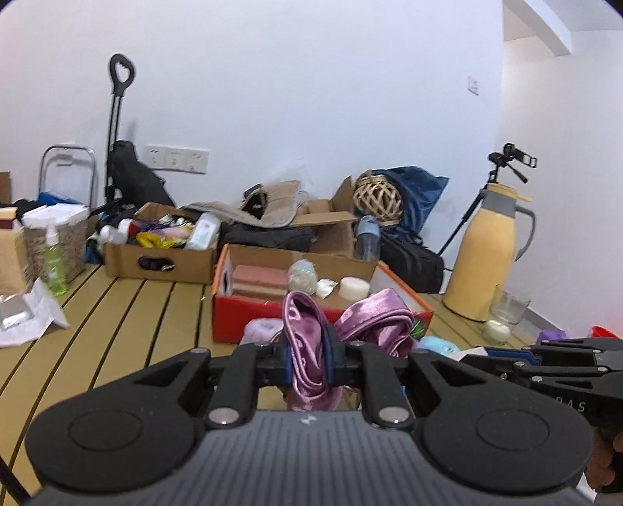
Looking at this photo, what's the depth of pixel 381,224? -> 104.9cm
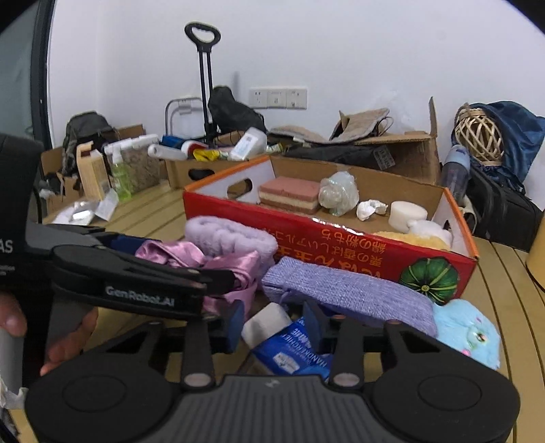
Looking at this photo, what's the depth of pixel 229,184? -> 36.2cm
